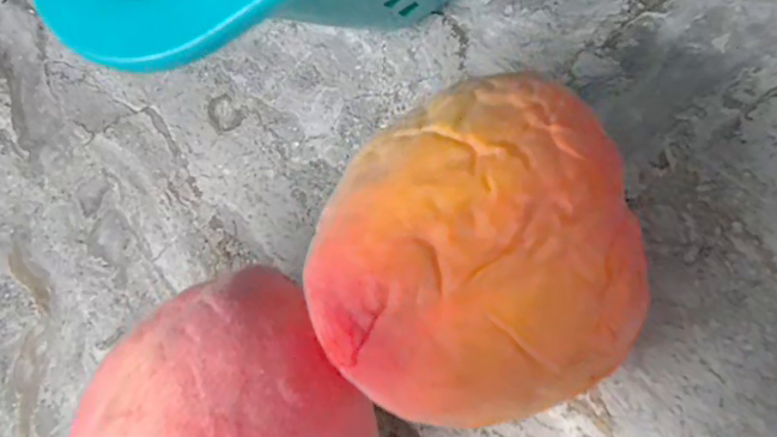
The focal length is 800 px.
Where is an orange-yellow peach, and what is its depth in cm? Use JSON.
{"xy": [475, 267], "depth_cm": 15.2}
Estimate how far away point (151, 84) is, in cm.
27.8
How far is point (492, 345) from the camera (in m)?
0.154
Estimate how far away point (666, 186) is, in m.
0.204
